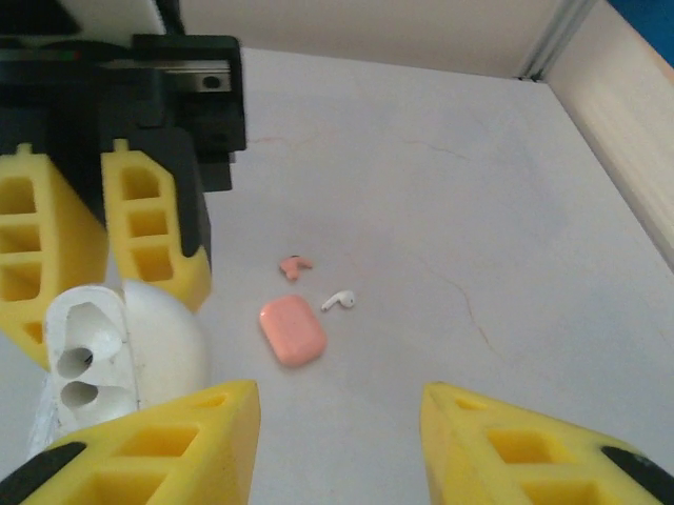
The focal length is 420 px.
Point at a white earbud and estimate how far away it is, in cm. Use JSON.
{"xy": [344, 298], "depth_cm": 38.6}
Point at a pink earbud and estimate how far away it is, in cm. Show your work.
Pixel: (295, 266)
Edge pixels: (284, 274), (304, 258)
Apparent size = sqrt((304 - 284)**2 + (274 - 258)**2) = 26 px
True size ~ 2.5 cm
Distance from the camera = focal length * true size / apparent size = 420 * 2.5 / 26 = 40.4 cm
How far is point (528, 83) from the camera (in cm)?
69.9
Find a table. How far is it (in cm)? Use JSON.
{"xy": [453, 200], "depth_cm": 49.8}
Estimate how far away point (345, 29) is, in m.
0.665
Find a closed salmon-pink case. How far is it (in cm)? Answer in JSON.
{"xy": [292, 330], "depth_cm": 34.4}
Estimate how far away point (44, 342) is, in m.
0.114
